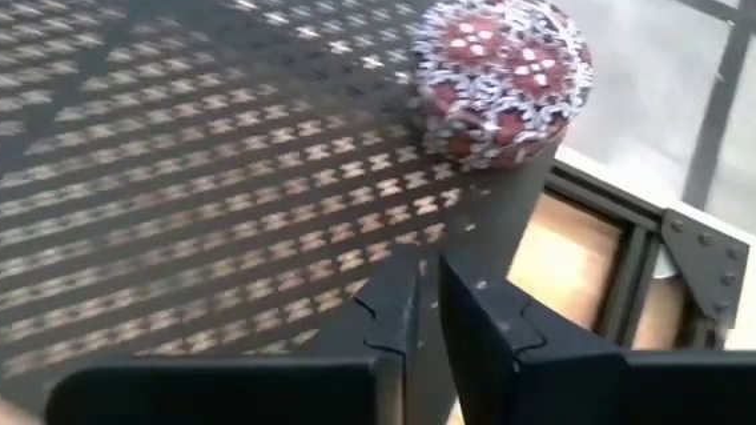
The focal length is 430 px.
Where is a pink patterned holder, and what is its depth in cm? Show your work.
Pixel: (498, 45)
Edges: (414, 77), (591, 77)
Apparent size = 591 - 414 = 177 px
Actual size ≈ 6.0 cm
Distance = focal length * actual size / apparent size = 430 * 6.0 / 177 = 14.6 cm
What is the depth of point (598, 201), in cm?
30.0
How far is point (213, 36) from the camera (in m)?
0.19
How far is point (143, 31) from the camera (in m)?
0.19
